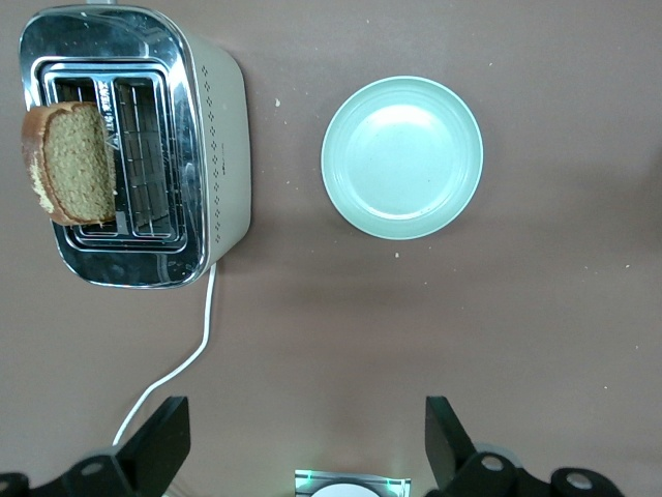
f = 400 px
To bring the toaster to the middle of the view, should the image content be dragged left or right?
Right.

To retreat from the toaster, should a gripper at the image's centre head right or left in the picture?
Right.

